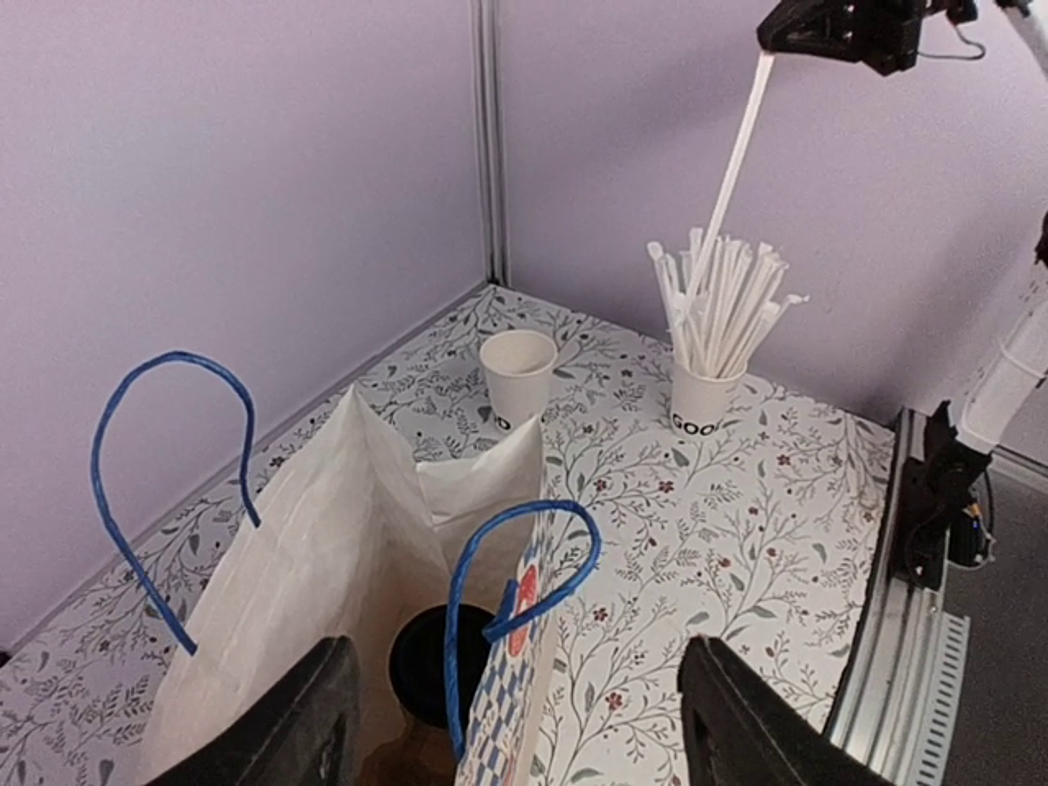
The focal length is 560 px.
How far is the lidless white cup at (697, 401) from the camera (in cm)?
66.4
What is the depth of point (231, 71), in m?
0.480
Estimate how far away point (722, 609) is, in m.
0.486
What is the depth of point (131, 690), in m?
0.404
